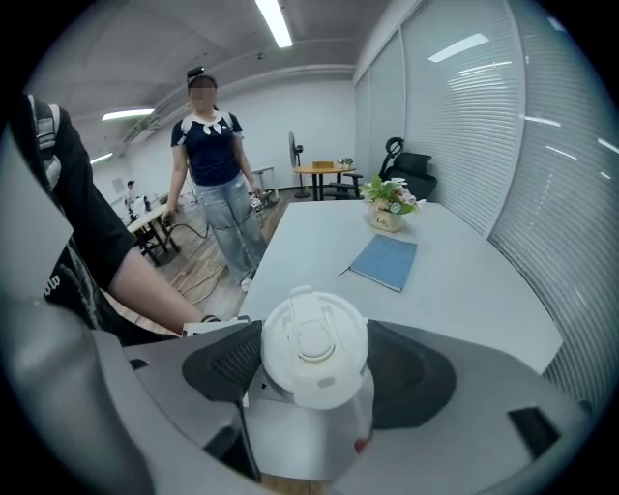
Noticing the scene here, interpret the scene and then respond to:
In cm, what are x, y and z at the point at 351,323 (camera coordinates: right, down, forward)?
(2.5, 4.7, 8.7)

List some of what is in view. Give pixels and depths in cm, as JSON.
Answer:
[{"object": "white lid", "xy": [314, 347], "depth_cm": 7.6}]

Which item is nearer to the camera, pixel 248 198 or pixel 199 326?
pixel 199 326

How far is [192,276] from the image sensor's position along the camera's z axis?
4.975ft

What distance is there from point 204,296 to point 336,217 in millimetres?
1503

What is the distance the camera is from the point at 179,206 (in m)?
3.400

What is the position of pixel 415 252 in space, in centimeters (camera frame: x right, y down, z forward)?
(32.7, 0.8, 40.8)

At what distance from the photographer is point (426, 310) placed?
0.275 m

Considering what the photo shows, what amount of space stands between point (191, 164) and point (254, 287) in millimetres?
915

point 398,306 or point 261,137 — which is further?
point 261,137

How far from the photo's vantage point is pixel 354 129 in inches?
105.39

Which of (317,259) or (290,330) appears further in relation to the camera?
(317,259)

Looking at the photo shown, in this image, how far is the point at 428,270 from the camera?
0.367 metres

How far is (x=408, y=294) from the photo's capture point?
1.041 ft

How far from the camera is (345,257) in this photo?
445 millimetres

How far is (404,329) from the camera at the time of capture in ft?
0.209

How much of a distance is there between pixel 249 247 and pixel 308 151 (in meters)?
3.063

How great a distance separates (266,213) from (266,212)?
0.037 meters
